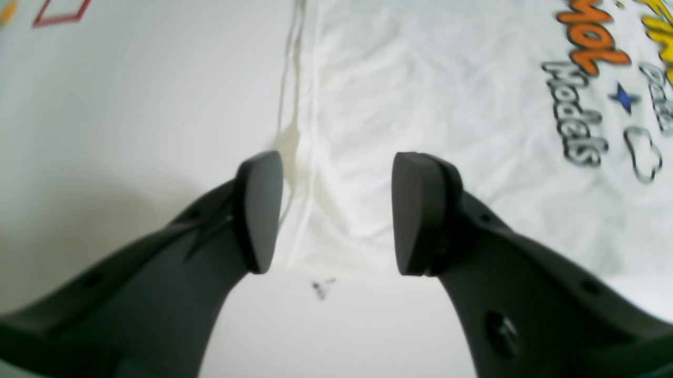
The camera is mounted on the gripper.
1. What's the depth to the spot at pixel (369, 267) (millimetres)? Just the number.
211
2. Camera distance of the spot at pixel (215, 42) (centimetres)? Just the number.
29.9
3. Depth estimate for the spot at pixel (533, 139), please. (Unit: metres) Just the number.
0.243
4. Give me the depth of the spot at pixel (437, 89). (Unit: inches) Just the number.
10.4
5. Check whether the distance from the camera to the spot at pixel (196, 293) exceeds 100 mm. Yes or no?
No
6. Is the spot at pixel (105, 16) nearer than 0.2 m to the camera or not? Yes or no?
No
